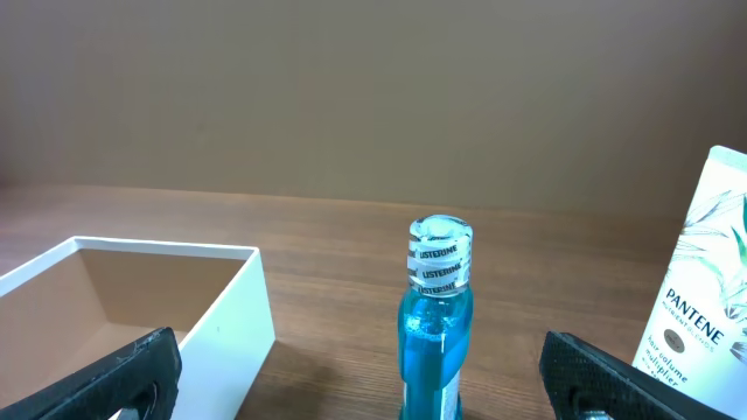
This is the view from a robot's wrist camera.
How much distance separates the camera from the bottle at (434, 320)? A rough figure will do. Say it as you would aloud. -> one hundred eighty-four millimetres
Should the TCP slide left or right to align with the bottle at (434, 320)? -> right
